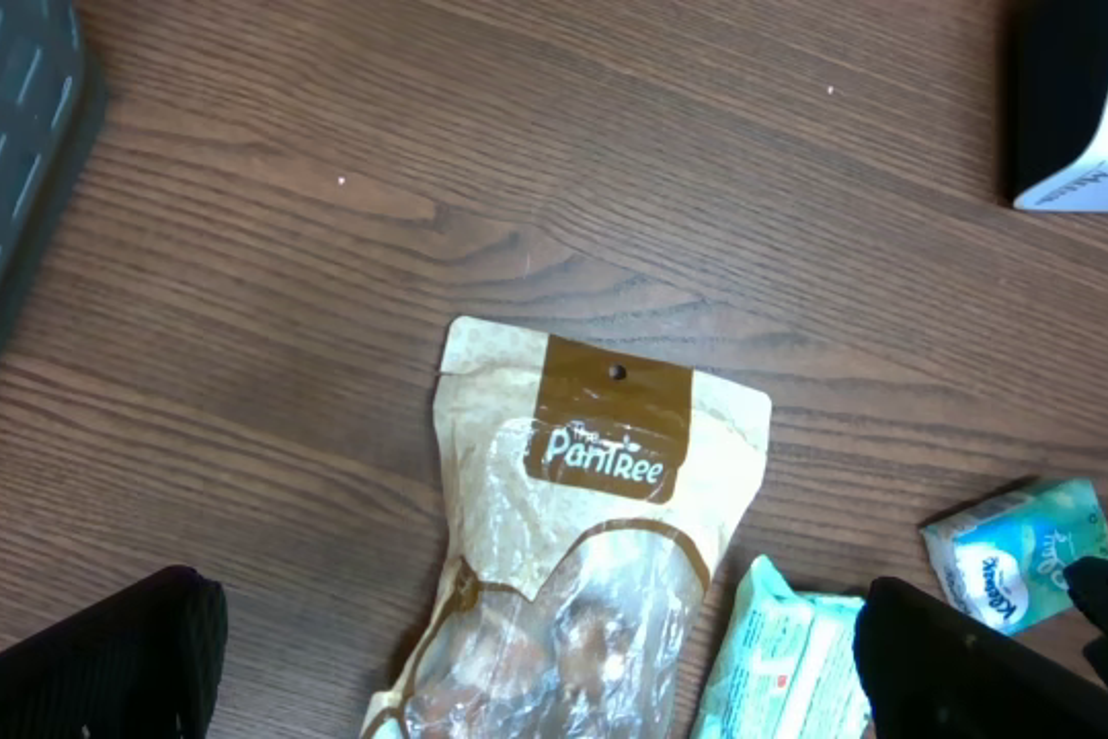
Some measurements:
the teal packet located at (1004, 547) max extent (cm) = 7.8
